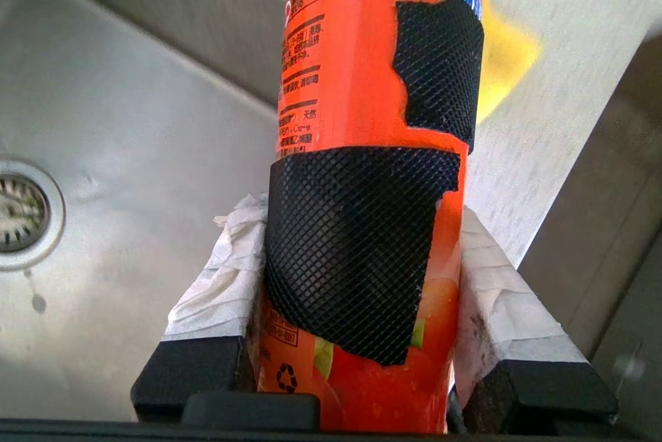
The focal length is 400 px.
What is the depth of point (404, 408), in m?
0.099
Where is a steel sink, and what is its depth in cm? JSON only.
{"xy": [106, 142], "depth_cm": 42.4}
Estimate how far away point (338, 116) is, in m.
0.100
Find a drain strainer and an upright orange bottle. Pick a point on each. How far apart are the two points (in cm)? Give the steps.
Drain strainer: at (3, 213), depth ≈ 40.7 cm
Upright orange bottle: at (345, 91), depth ≈ 9.9 cm
Offset in the image plane ≈ 32.9 cm
Depth offset = 40.7 - 9.9 = 30.8 cm
Distance = √(offset in the image plane² + depth offset²) = √(32.9² + 30.8²) = 45.1 cm
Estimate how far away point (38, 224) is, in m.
0.413
